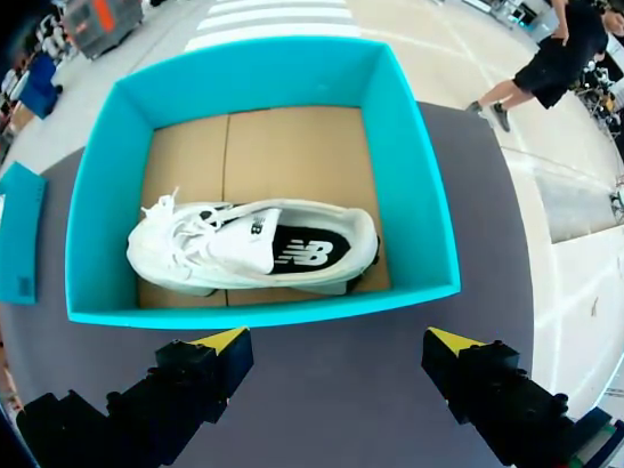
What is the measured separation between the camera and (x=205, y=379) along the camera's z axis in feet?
0.215

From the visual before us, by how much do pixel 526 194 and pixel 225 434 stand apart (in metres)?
2.106

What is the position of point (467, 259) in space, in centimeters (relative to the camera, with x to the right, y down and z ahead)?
(23.7, 3.8, 31.3)

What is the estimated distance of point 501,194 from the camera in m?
0.348

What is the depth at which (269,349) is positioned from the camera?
10.70 inches

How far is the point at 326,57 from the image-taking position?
245 mm

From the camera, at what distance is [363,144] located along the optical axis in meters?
0.334

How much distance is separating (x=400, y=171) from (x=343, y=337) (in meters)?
0.209

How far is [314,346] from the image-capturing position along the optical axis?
0.275 meters

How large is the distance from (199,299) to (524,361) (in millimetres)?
576

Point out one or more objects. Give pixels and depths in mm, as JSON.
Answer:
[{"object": "white shoe", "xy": [254, 249], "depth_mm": 189}]

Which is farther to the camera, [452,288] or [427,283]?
[427,283]

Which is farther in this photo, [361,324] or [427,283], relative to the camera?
[361,324]

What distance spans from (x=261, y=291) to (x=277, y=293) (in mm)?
20

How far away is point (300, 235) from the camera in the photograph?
0.258 meters

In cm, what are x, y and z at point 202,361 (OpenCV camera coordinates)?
(-3.8, 4.2, 6.7)

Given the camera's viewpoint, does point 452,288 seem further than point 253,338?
No

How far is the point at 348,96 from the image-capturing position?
1.059 ft
